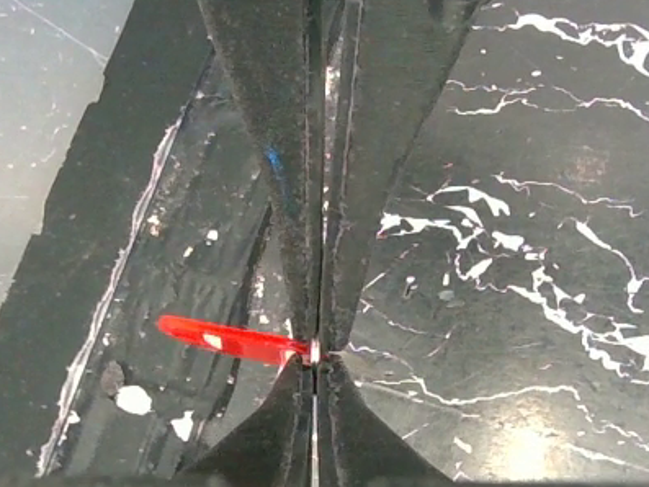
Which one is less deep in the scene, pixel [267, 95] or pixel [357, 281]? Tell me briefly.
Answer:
Pixel [267, 95] is in front.
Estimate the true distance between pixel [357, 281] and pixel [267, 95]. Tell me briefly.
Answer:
roughly 1.6 inches
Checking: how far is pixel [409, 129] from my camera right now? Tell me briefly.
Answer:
4.1 inches.
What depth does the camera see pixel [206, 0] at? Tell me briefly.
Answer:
It's roughly 3.6 inches from the lens.
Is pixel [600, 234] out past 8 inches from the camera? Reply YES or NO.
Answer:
YES
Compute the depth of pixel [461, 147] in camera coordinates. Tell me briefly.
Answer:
About 13.0 inches from the camera.
